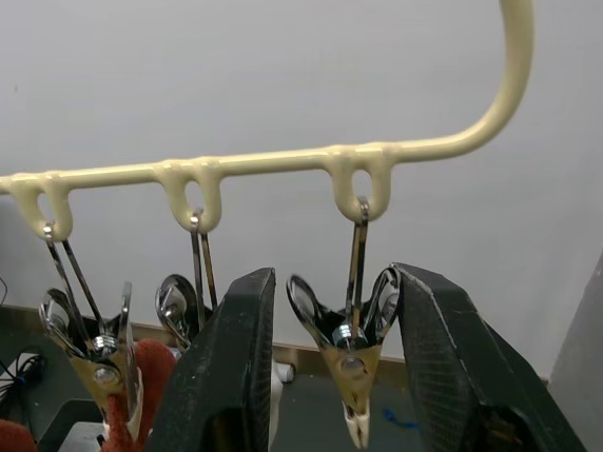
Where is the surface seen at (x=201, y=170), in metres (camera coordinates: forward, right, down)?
(0.113, -0.027, -0.015)

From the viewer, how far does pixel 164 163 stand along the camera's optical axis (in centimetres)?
10.9

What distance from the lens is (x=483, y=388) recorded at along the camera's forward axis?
6.1 centimetres

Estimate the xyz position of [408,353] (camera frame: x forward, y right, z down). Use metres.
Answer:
(0.092, 0.024, 0.029)

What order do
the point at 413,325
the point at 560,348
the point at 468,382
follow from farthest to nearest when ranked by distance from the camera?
the point at 560,348, the point at 413,325, the point at 468,382

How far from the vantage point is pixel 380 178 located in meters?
0.08

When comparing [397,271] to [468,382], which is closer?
[468,382]

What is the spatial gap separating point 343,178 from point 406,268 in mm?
30

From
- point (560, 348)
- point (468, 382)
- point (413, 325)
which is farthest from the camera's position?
point (560, 348)

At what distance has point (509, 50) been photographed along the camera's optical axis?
0.255 feet

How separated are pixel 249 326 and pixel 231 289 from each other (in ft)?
0.05

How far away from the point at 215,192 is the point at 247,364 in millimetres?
45

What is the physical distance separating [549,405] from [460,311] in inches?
0.79

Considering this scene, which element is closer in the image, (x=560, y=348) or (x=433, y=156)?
(x=433, y=156)

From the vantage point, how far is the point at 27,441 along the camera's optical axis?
169mm

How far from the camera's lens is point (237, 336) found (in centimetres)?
7.0

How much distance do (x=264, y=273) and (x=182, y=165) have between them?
3.8 cm

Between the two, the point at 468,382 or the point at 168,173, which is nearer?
the point at 468,382

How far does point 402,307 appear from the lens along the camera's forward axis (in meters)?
0.10

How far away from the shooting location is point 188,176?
0.11 m

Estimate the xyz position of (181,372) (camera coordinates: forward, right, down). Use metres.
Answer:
(0.065, -0.019, 0.024)

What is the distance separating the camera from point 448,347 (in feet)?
0.23
